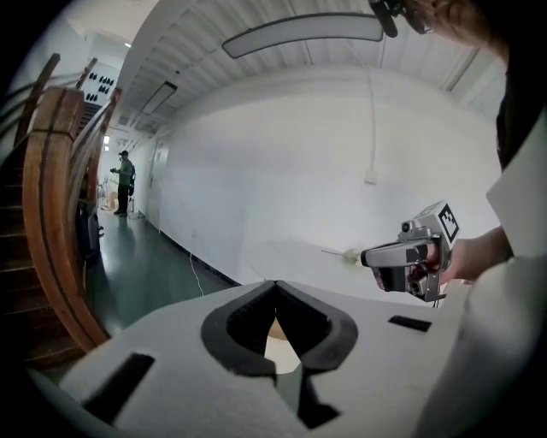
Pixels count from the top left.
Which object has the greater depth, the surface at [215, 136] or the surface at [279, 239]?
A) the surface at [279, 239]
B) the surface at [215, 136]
B) the surface at [215, 136]

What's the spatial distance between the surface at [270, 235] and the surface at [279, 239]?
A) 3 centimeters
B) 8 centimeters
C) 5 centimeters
B) 8 centimeters

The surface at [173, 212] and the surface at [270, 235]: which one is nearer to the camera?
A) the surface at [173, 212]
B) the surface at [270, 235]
B) the surface at [270, 235]

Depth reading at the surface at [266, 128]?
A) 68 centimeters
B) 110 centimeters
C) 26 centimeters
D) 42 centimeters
B) 110 centimeters

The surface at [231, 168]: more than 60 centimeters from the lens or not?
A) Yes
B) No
A) Yes

